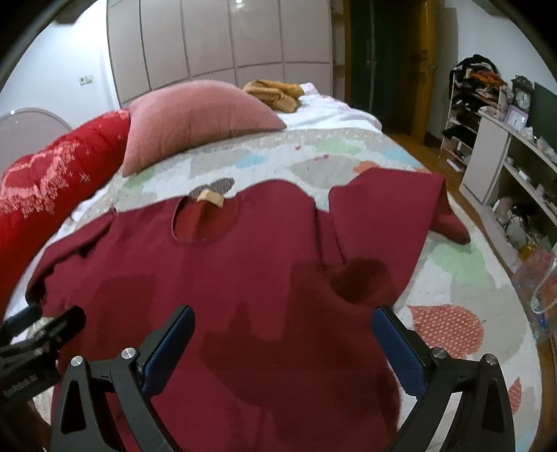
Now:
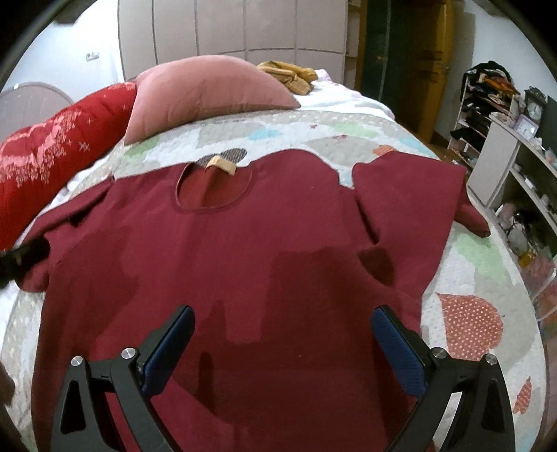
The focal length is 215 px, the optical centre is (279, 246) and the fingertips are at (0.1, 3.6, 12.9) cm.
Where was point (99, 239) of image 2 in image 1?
[107, 270]
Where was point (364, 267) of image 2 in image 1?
[336, 288]
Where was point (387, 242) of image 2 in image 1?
[358, 263]
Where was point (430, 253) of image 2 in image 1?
[401, 268]
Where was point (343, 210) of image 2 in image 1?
[318, 235]
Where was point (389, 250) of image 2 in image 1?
[359, 270]
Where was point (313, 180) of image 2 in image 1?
[291, 208]
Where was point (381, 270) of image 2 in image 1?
[350, 290]
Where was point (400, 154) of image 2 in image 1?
[378, 171]
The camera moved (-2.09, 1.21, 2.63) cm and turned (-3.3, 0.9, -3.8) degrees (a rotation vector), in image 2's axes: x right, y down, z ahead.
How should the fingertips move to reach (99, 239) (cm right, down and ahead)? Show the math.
In image 1: (107, 270)
Lens distortion: too large to triangulate
Estimated depth ~ 17.8 cm
Right of the camera ~ -20.2 cm
Down from the camera ~ -0.8 cm
Offset = (right, down, depth) - fingertips = (-20.2, -0.8, 17.8) - (0.1, 3.6, 12.9) = (-20.3, -4.4, 4.9) cm
If I closed now, would that point be between the fingertips? no
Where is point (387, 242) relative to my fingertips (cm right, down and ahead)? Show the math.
In image 1: (358, 263)
Lens distortion: too large to triangulate
Estimated depth ~ 15.3 cm
Right of the camera ~ 8.4 cm
Down from the camera ~ -0.3 cm
Offset = (right, down, depth) - fingertips = (8.4, -0.3, 15.3) - (0.1, 3.6, 12.9) = (8.3, -3.9, 2.4) cm
If I closed now, would that point be between the fingertips? no
